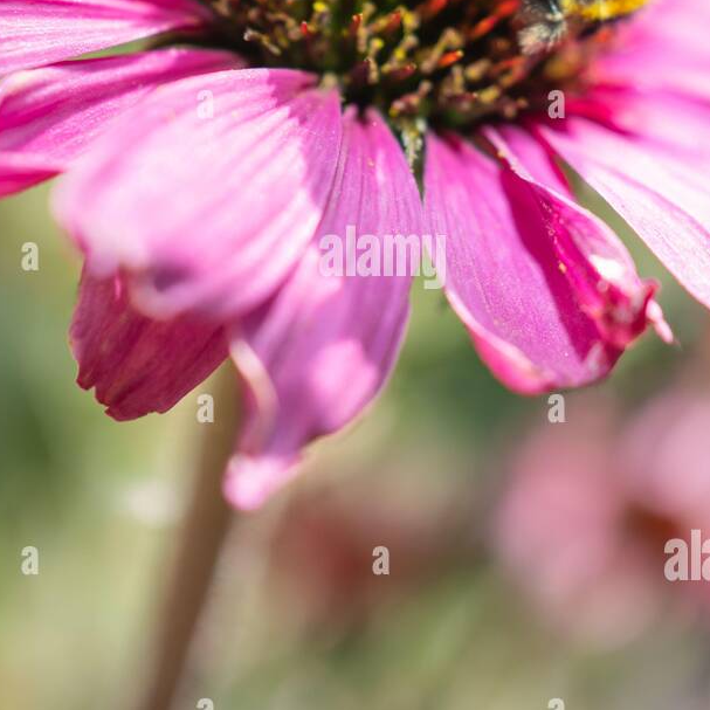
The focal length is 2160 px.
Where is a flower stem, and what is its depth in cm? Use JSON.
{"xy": [159, 691], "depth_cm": 16.0}
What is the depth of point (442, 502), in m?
0.221
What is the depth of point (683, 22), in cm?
16.9
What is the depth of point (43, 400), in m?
0.216
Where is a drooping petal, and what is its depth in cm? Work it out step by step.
Position in the image: (330, 316)
Opposite edges: (248, 508), (398, 144)
Apparent span = sqrt((398 - 248)^2 + (508 - 144)^2) = 394 px
Actual span ≈ 2.2 cm
Depth = focal length * actual span / apparent span = 2160 * 2.2 / 394 = 12.1 cm
